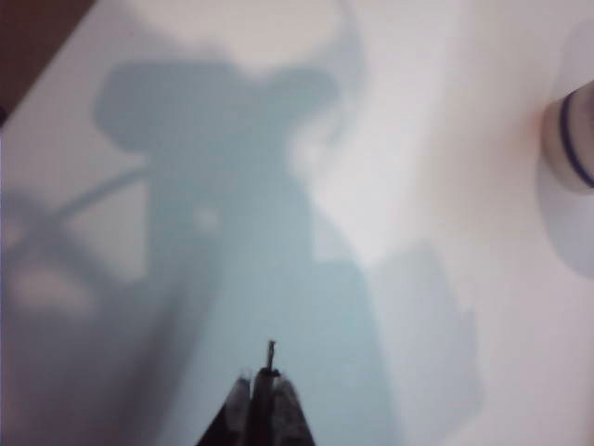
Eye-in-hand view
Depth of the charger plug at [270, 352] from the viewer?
It's about 14.6cm away.

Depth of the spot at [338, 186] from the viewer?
It's about 17.1cm away.

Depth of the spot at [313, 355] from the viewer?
It's about 15.5cm away.

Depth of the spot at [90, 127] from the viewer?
It's about 13.9cm away.

